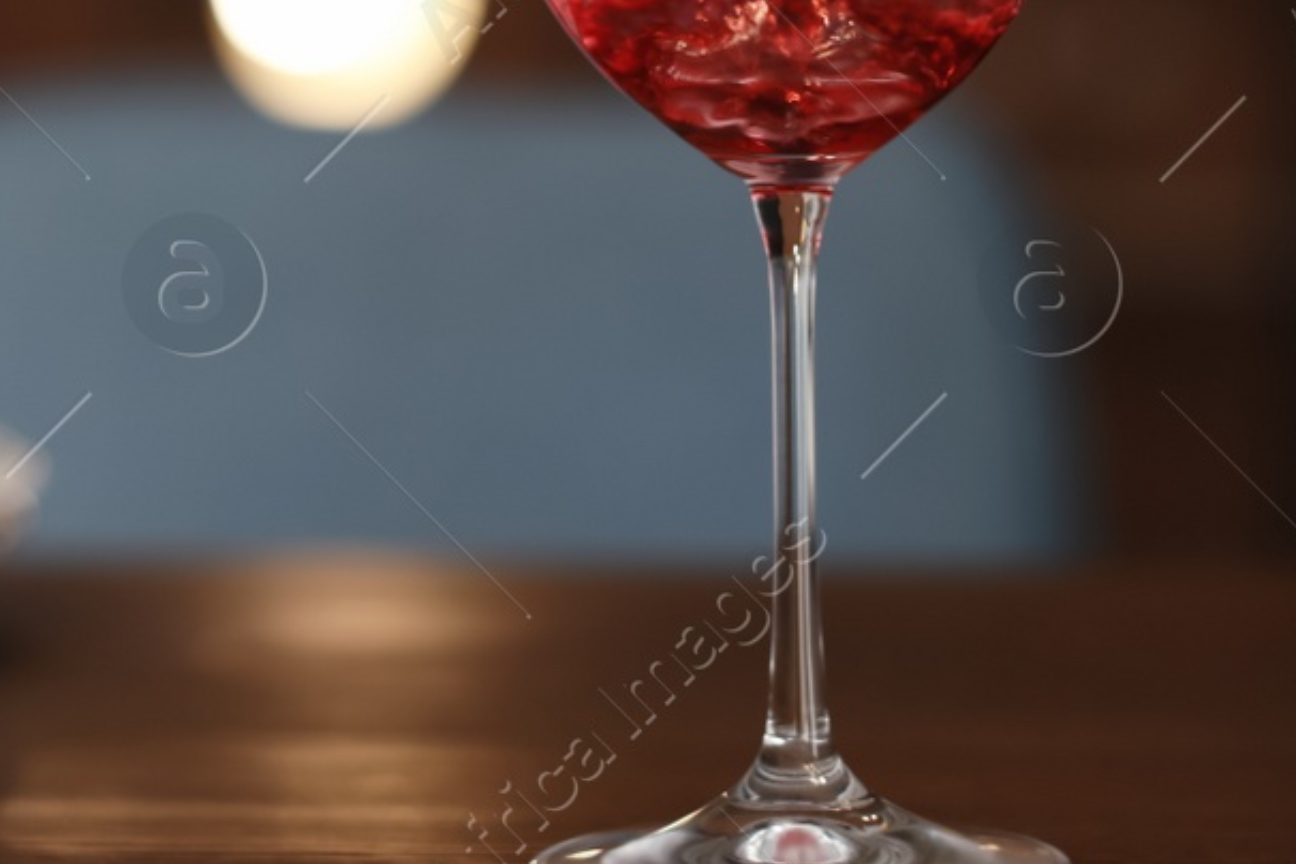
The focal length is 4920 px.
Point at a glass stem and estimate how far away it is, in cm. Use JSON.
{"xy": [798, 535], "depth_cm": 79.6}
